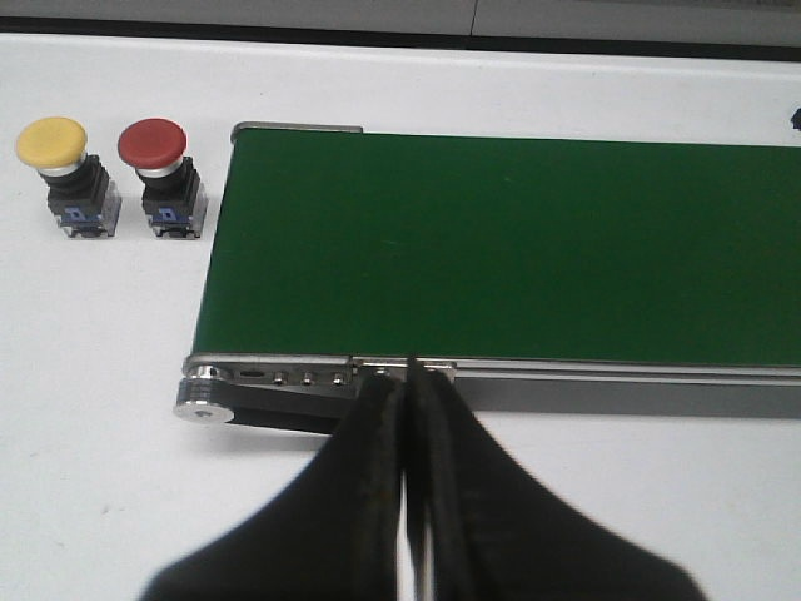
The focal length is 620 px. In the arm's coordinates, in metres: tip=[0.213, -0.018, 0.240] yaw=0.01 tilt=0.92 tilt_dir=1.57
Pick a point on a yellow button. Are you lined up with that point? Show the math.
Yellow button: pixel (51, 143)
Going straight down, the gripper lands at: (374, 586)
Offset right in the image ≈ -0.194 m
Offset up in the image ≈ 0.218 m
Image right, in the arm's axes = (cos(yaw), sin(yaw)) = (cos(0.01), sin(0.01)) = (1.000, 0.010)
Image up, in the arm's axes = (-sin(yaw), cos(yaw)) = (-0.010, 1.000)
Move = offset right × image right + offset up × image up = -0.194 × (1.000, 0.010) + 0.218 × (-0.010, 1.000) = (-0.196, 0.216) m
Target = tip + move = (0.213, -0.018) + (-0.196, 0.216) = (0.017, 0.198) m
Length of the move = √((-0.196)² + 0.216²) = 0.292 m
Lined up (within 0.02 m)? 0.292 ≥ 0.02, so no
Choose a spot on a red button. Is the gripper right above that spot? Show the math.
Red button: pixel (154, 143)
Going straight down, the gripper lands at: (374, 586)
Offset right in the image ≈ -0.137 m
Offset up in the image ≈ 0.221 m
Image right, in the arm's axes = (cos(yaw), sin(yaw)) = (cos(0.01), sin(0.01)) = (1.000, 0.010)
Image up, in the arm's axes = (-sin(yaw), cos(yaw)) = (-0.010, 1.000)
Move = offset right × image right + offset up × image up = -0.137 × (1.000, 0.010) + 0.221 × (-0.010, 1.000) = (-0.139, 0.220) m
Target = tip + move = (0.213, -0.018) + (-0.139, 0.220) = (0.074, 0.202) m
Length of the move = √((-0.139)² + 0.220²) = 0.260 m
Lined up (within 0.02 m)? 0.260 ≥ 0.02, so no
